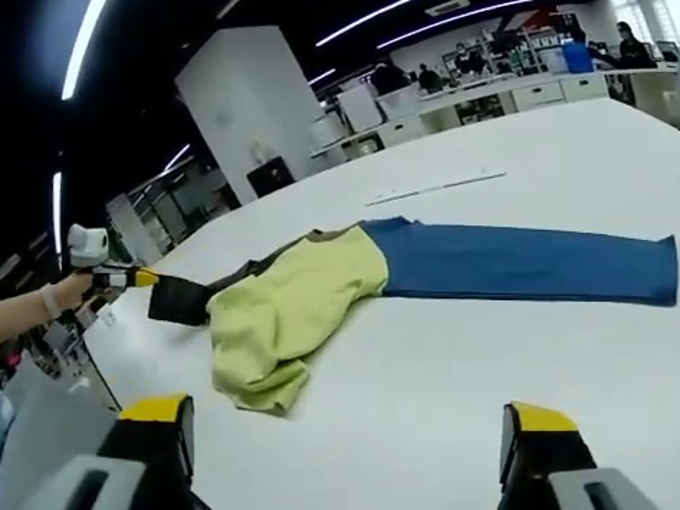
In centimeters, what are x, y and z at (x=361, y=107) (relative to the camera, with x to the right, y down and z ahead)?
(17.8, -123.9, 232.0)

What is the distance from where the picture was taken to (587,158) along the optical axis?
361 millimetres

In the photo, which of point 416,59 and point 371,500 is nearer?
point 371,500

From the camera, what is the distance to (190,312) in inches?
18.69

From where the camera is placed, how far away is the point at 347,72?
212.15 inches

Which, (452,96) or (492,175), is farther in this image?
(452,96)

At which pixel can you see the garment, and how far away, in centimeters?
(291, 303), 37.3 centimeters

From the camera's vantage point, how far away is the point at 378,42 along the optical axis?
5.045 metres

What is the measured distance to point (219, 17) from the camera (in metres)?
2.255

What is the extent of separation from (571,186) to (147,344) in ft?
2.674

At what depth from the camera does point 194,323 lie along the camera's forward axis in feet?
1.568

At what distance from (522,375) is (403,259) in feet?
0.701

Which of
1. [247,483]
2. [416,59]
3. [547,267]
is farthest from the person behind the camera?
[416,59]

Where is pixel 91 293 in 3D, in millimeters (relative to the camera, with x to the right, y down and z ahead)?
(-456, 68, 415)

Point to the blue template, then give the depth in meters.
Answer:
(528, 263), 0.251 meters

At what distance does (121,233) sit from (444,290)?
6.318 meters

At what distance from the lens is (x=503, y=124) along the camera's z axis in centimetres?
77.1

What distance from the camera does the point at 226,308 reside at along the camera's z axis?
1.299 feet

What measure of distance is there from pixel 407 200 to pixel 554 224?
301 mm
